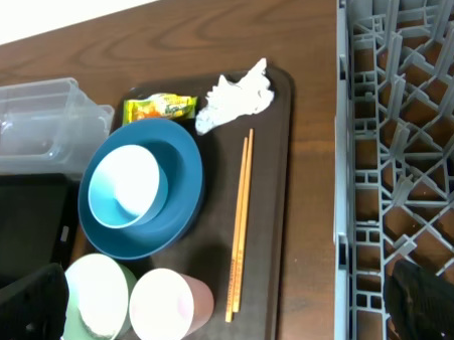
The distance from the fingertips to the brown tray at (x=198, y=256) is 34.9 cm.
